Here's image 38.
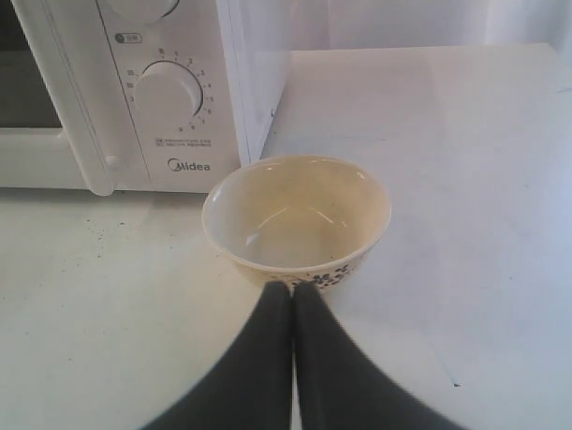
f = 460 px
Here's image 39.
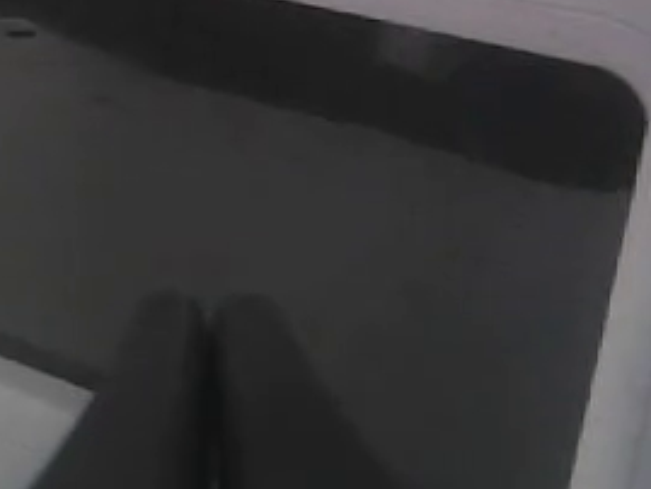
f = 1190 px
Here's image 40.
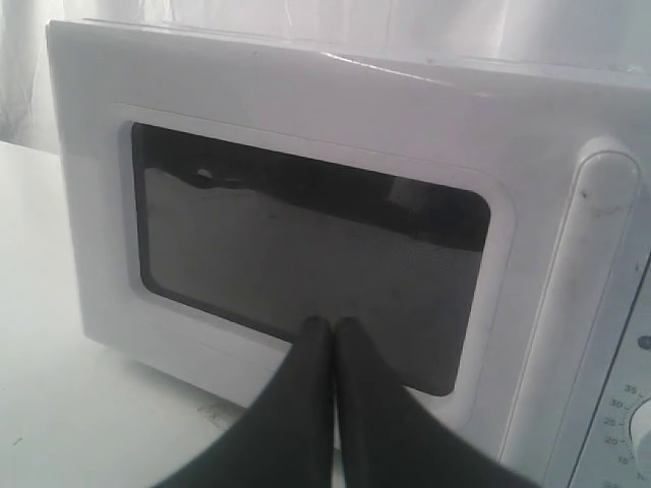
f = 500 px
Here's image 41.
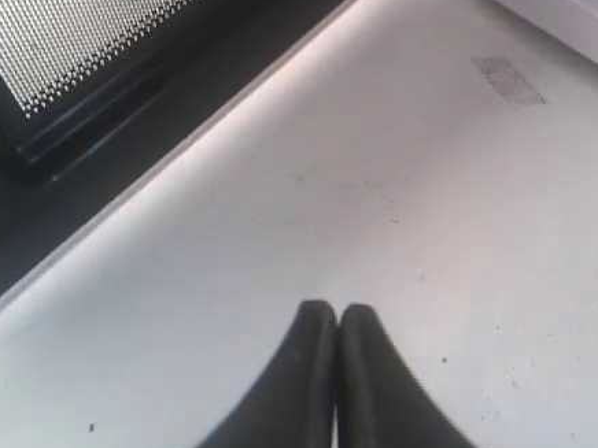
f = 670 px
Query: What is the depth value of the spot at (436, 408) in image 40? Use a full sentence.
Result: From the lens, the spot at (436, 408) in image 40 is about 10.9 in away.
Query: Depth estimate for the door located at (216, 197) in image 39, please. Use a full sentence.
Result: The door located at (216, 197) in image 39 is at a depth of 11.3 in.
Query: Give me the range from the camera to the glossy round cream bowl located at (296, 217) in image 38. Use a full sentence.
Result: From the lens, the glossy round cream bowl located at (296, 217) in image 38 is about 14.8 in away.
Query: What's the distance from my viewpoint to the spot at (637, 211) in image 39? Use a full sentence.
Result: The camera is separated from the spot at (637, 211) in image 39 by 9.4 in.
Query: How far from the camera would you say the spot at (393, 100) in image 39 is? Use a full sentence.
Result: By my estimate, the spot at (393, 100) in image 39 is 10.0 in from the camera.
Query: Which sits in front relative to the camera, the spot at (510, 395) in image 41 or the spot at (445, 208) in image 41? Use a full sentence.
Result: Of the spot at (510, 395) in image 41 and the spot at (445, 208) in image 41, the shallower in depth is the spot at (510, 395) in image 41.
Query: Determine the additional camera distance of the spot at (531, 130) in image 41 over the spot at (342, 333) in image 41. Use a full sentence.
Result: The spot at (531, 130) in image 41 is farther from the camera than the spot at (342, 333) in image 41 by 10.8 in.
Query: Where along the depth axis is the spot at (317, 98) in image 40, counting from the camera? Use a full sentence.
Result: The depth of the spot at (317, 98) in image 40 is 9.5 in.
